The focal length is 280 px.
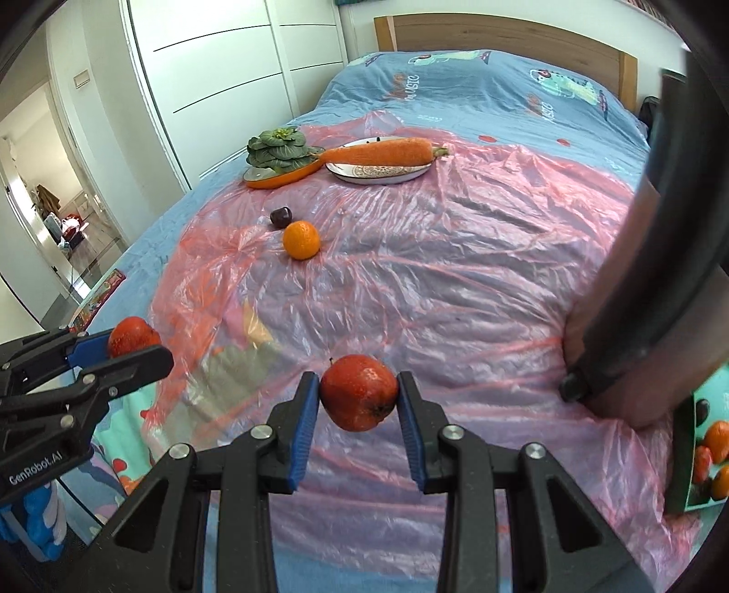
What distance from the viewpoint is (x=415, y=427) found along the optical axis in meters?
0.08

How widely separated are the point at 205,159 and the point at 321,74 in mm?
923

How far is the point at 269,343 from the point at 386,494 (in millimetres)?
159

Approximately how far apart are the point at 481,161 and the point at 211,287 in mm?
457

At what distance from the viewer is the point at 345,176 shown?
0.40 m

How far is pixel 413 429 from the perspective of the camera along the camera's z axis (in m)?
0.08

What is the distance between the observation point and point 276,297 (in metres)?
0.27

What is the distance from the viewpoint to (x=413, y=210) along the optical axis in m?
0.32

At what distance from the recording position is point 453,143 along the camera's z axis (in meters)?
0.43

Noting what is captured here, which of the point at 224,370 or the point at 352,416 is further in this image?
the point at 224,370

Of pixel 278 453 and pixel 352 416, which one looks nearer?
pixel 278 453

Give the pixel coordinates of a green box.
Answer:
(684, 457)

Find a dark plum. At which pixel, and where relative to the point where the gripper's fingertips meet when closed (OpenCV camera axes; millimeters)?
(280,217), offset (-101, -154, 221)

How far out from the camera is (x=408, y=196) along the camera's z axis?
1.125ft

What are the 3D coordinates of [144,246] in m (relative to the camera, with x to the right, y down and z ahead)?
(-0.450, -0.128, 0.461)

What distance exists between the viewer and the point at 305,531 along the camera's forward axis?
0.445 ft

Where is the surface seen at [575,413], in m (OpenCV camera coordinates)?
(0.156, 0.076, 0.143)

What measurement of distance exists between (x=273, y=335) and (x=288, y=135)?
0.41 m

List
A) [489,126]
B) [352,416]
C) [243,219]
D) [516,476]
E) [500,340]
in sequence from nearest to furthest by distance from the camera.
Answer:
1. [516,476]
2. [352,416]
3. [500,340]
4. [243,219]
5. [489,126]
